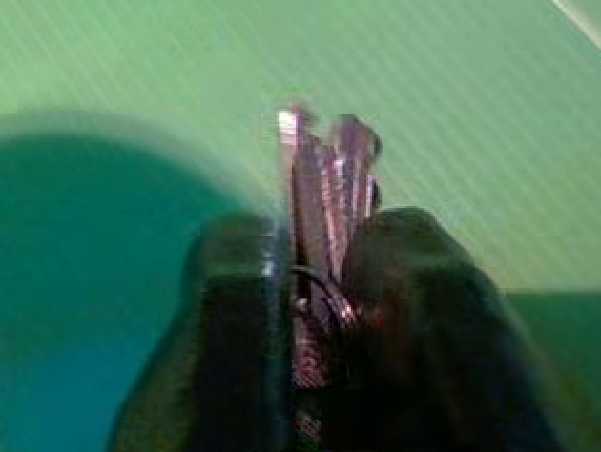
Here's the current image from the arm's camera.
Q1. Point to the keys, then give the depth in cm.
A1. [321, 195], 11 centimeters

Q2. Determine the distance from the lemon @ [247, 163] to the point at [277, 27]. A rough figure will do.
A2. Not in the image.

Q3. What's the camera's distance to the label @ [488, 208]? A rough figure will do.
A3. Not in the image.

